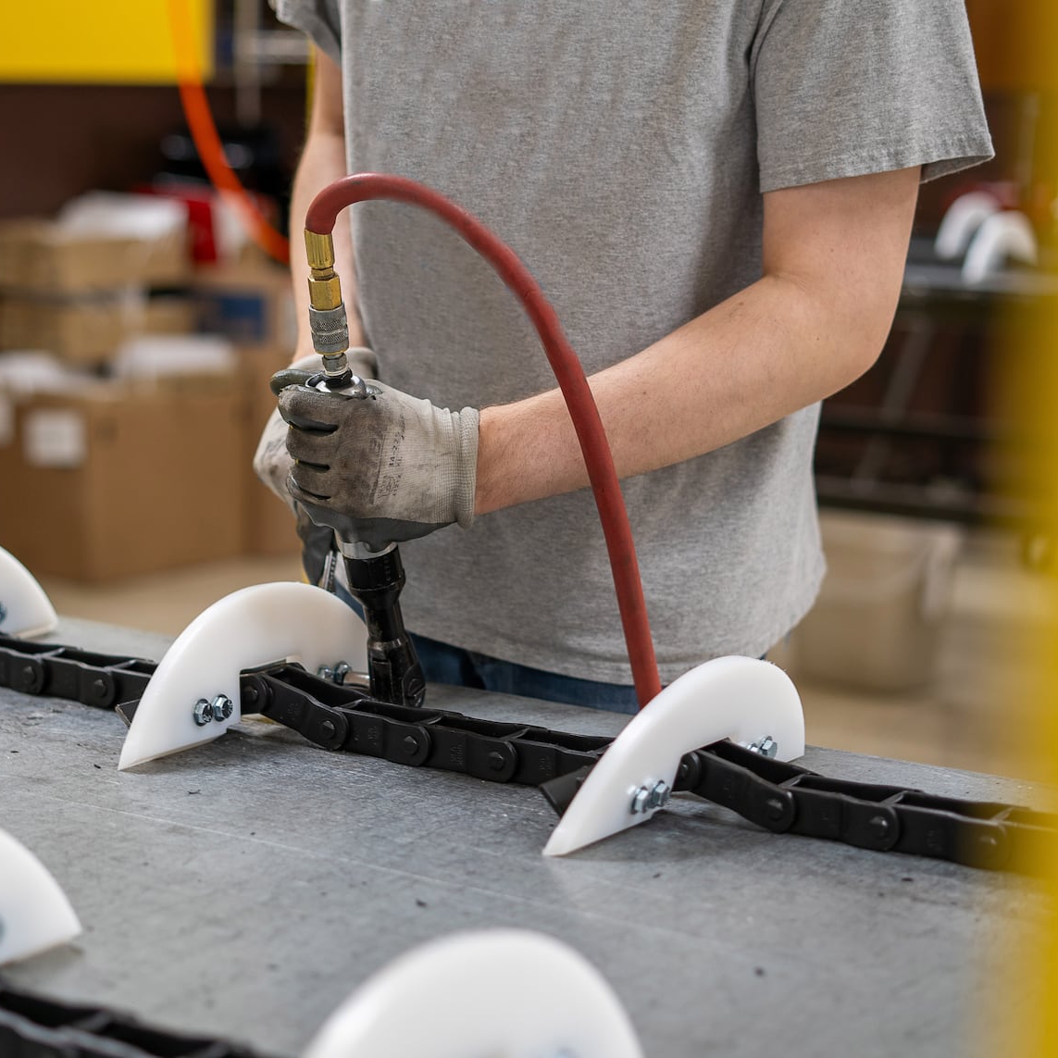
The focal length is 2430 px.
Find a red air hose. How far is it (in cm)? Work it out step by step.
Position in the image: (567, 387)
Opposite edges: (403, 178), (661, 690)
Size in the image = sqrt((661 - 403)^2 + (690 - 178)^2) = 573 px
True size ≈ 31.2 cm
Distance from the camera = focal length * true size / size in the image = 2430 * 31.2 / 573 = 132.3 cm
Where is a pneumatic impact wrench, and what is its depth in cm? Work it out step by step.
Position in the image: (358, 538)
Opposite edges: (309, 231), (398, 703)
Size in the image = sqrt((398 - 309)^2 + (703 - 231)^2) = 480 px
True size ≈ 28.2 cm
Distance from the camera = focal length * true size / size in the image = 2430 * 28.2 / 480 = 142.8 cm
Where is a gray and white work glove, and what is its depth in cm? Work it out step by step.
Position in the image: (380, 463)
Opposite edges: (287, 439), (476, 486)
Size in the image = sqrt((476 - 287)^2 + (486 - 439)^2) = 195 px
True size ≈ 11.0 cm
Distance from the camera = focal length * true size / size in the image = 2430 * 11.0 / 195 = 137.1 cm
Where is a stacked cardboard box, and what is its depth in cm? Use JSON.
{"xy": [102, 467], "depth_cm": 414.5}
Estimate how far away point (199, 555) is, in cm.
445.5
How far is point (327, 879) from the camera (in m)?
1.25
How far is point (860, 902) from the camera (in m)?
1.23
